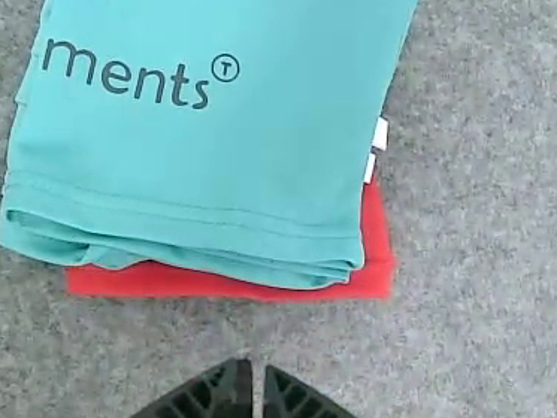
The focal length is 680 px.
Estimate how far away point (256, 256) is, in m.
0.26
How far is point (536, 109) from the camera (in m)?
0.37
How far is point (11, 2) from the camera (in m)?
0.29
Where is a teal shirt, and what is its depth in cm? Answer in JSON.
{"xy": [214, 60], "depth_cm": 27.6}
